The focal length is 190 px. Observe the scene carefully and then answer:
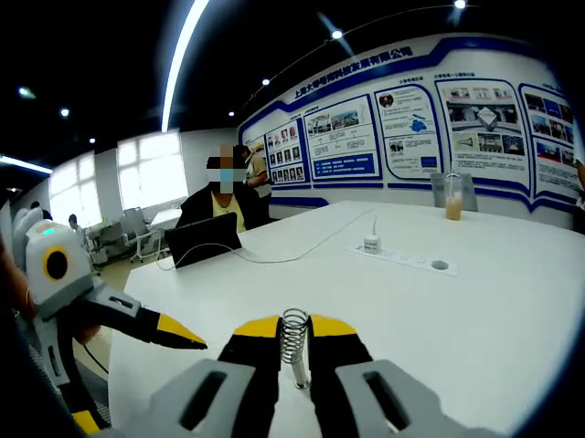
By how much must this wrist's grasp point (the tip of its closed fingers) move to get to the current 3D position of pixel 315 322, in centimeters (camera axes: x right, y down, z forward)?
(0.7, -0.9, -3.0)

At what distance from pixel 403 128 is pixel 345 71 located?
1099 millimetres

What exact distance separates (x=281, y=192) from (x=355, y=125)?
2012 mm

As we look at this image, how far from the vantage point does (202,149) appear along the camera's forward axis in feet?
13.524

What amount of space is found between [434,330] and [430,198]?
2.009 metres

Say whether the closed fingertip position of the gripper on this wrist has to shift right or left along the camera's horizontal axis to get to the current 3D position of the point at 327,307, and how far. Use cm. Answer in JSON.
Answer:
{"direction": "right", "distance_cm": 4.5}

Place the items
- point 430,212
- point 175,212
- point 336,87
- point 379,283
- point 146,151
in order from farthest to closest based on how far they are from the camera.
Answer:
point 146,151
point 175,212
point 336,87
point 430,212
point 379,283

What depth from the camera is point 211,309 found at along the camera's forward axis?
0.296 meters

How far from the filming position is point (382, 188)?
211.7 cm

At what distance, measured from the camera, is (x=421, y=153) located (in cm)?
159.0

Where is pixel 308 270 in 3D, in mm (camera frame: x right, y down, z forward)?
(26, 96, 402)

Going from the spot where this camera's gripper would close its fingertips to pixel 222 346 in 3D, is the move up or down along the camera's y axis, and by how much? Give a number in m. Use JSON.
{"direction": "down", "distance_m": 0.104}

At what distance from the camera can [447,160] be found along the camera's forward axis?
4.553 ft

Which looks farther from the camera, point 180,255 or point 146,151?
point 146,151

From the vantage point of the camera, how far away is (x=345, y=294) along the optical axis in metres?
0.302

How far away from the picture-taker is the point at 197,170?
4139 mm

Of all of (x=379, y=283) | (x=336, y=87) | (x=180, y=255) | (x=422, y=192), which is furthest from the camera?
(x=336, y=87)

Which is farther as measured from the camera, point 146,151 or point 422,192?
point 146,151

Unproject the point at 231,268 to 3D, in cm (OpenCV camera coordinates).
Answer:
(-16.1, 10.8, 45.4)

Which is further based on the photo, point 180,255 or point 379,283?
point 180,255

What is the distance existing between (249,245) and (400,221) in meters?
0.541

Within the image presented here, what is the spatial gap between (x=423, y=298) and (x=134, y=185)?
16.401ft

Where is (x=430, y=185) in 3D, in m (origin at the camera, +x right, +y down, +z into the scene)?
(1.417, -0.420, 1.629)

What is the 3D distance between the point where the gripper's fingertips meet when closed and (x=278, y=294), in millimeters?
217

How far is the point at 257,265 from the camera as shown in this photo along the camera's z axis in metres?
0.462

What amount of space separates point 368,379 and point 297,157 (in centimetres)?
325.5

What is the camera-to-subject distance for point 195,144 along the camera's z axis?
3.983m
